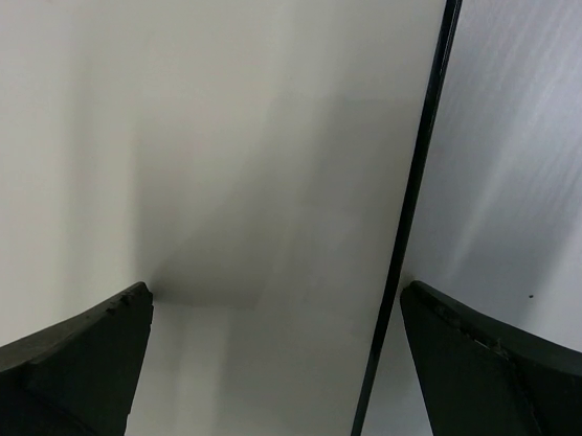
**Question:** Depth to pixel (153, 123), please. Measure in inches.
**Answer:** 5.8 in

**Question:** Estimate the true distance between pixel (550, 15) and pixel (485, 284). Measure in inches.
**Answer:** 3.3 in

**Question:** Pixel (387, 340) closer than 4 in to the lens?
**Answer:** no

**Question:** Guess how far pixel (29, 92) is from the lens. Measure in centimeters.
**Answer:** 15.2 cm

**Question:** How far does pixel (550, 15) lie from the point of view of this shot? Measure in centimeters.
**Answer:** 11.5 cm

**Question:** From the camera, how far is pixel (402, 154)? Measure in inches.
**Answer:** 5.3 in

